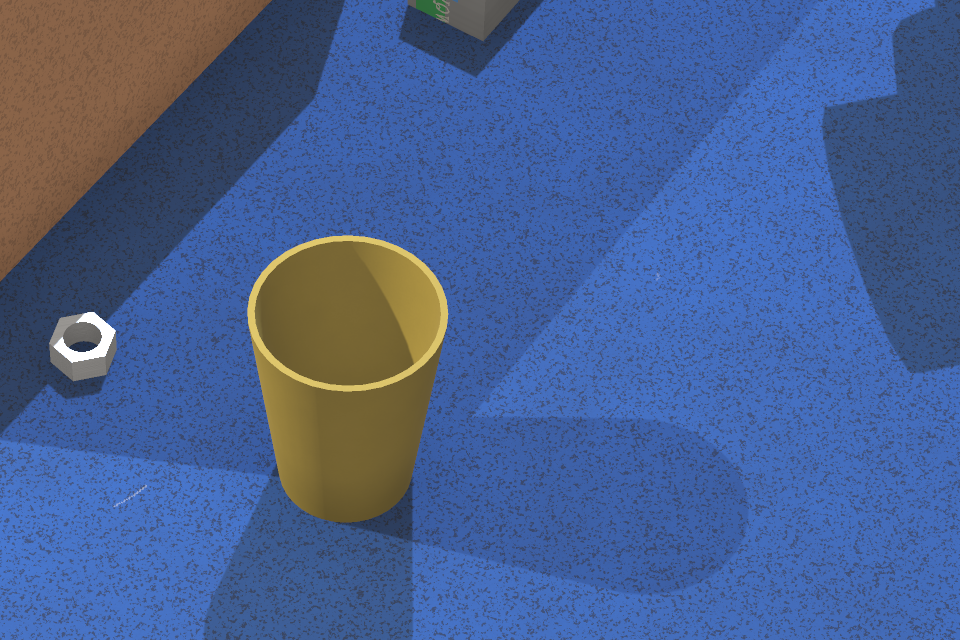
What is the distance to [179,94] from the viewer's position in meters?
1.805

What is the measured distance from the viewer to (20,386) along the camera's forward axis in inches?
66.72

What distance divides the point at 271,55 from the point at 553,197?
0.513ft

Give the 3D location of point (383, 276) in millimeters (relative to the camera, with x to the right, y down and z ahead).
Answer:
(-40, -18, 1624)

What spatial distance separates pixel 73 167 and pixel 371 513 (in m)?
0.223

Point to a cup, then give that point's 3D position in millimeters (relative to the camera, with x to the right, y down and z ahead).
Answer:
(346,340), at (-57, 9, 1654)

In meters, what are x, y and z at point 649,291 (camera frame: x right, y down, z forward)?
(0.076, -0.013, 1.741)

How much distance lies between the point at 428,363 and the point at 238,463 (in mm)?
133

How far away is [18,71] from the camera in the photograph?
1.654 metres

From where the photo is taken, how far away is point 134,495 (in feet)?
5.446

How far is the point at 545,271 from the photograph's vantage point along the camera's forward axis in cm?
174.6

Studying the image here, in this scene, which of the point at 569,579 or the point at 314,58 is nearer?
the point at 569,579

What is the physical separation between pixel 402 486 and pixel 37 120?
0.228 metres

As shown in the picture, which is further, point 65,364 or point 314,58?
point 314,58

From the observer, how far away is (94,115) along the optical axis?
173.7cm

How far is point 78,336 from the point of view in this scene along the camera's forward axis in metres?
1.708

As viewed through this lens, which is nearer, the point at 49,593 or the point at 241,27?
the point at 49,593

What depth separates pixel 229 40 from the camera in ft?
5.988
